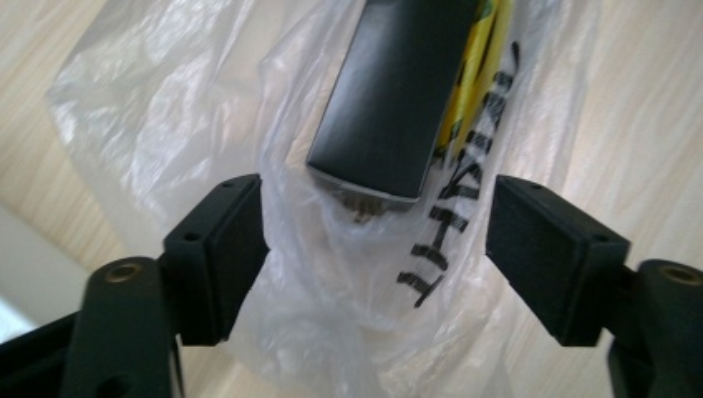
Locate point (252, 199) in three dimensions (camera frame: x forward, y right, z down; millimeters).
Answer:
(95, -26, 0)

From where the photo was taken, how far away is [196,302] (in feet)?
0.236

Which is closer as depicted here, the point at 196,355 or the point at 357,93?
the point at 357,93

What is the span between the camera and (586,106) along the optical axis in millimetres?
201

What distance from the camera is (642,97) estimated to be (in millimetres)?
200

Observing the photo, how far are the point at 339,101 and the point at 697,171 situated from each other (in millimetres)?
195

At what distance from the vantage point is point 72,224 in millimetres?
204

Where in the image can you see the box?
[398,92]

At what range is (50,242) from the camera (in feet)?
0.665

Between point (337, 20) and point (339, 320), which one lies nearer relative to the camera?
point (339, 320)

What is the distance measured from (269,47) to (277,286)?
142mm

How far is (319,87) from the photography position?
0.210 metres

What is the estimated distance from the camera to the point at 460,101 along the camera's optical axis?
15.8 centimetres

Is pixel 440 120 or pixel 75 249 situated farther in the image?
pixel 75 249

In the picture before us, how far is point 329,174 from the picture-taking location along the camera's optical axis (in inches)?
6.05

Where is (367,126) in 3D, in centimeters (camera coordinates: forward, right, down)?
(15.4, 0.7, -3.1)

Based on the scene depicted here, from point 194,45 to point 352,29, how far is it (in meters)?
0.098

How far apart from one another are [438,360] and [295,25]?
20.7 centimetres
